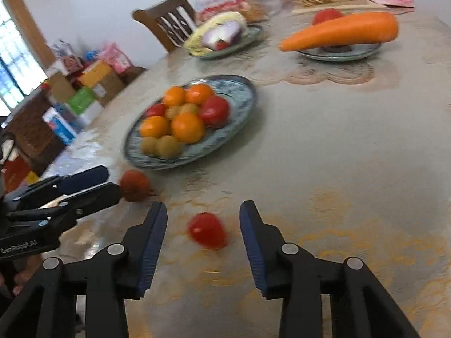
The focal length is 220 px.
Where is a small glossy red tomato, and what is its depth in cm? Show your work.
Location: (207, 229)
Edges: (193, 241), (222, 223)
Size in pixels = sqrt((222 - 193)^2 + (241 - 223)^2) = 34 px
Actual size ≈ 2.3 cm
Distance = focal length * actual size / size in pixels = 220 * 2.3 / 34 = 14.9 cm
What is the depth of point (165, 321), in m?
0.12
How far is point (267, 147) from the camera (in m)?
0.20
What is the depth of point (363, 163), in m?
0.14
